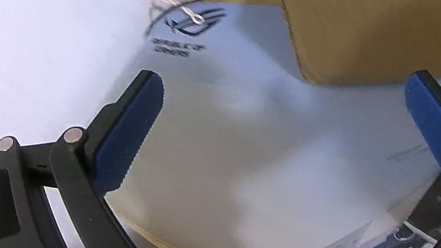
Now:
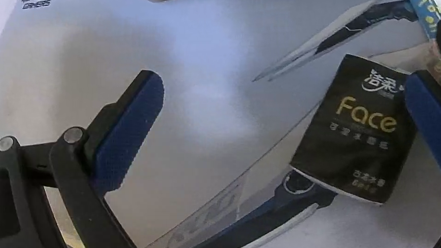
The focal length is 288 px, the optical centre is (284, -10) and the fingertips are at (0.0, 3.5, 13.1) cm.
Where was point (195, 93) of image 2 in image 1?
[339, 163]
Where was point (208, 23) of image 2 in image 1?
[355, 111]
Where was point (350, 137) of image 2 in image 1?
out of view
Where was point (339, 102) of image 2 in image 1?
out of view
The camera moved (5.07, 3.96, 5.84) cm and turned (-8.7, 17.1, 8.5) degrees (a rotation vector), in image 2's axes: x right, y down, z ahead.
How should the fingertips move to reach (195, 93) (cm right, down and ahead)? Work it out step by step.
Match in image 1: (339, 163)
Lens distortion: too large to triangulate
Depth by eye ≈ 15.2 cm
Right of the camera ≈ -5.1 cm
Down from the camera ≈ 5.9 cm
From the fingertips = (right, down, depth) − fingertips = (-5.1, 5.9, 15.2) − (0.0, 3.5, 13.1) = (-5.1, 2.4, 2.1) cm
Is that point where the fingertips would close? no
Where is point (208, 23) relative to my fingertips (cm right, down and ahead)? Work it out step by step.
Match in image 1: (355, 111)
Lens distortion: too large to triangulate
Depth by eye ≈ 18.5 cm
Right of the camera ≈ -5.1 cm
Down from the camera ≈ 2.2 cm
From the fingertips = (right, down, depth) − fingertips = (-5.1, 2.2, 18.5) − (0.0, 3.5, 13.1) = (-5.1, -1.3, 5.4) cm
Is that point where the fingertips would close? no
